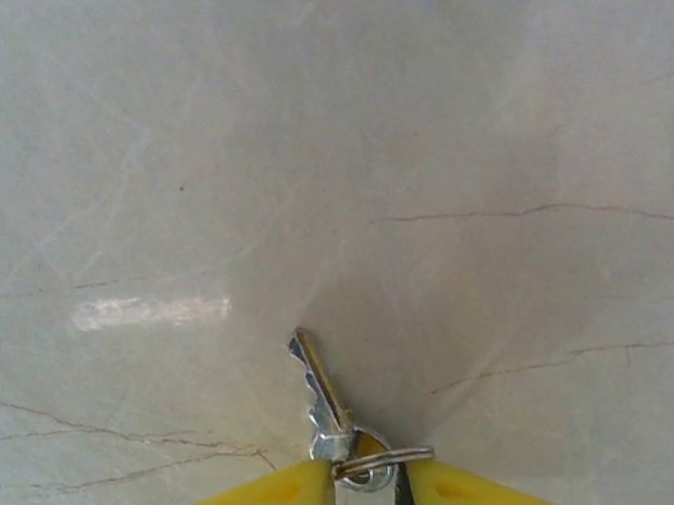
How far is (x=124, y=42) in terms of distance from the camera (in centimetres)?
7.2

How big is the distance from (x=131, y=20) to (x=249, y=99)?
0.053 ft

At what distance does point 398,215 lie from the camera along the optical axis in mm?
78

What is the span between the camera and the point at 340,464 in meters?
0.094

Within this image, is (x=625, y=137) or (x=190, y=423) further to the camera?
(x=190, y=423)

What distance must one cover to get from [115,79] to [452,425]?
6.9cm

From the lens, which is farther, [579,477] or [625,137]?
[579,477]

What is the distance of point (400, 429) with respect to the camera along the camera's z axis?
0.304 ft

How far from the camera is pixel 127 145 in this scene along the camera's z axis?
0.253 ft

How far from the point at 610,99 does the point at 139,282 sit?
67 mm

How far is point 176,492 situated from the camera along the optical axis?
0.337ft

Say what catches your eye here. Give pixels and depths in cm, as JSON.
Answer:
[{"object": "key", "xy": [316, 402], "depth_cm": 9.1}]

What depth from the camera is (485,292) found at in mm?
81

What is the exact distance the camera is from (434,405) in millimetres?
90

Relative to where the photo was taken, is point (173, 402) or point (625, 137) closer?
point (625, 137)

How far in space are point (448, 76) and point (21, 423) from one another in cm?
8.8

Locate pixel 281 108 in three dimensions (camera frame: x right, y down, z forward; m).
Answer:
(-0.007, -0.018, 0.073)

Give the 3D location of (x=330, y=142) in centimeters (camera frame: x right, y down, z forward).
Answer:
(-0.1, -1.4, 7.5)
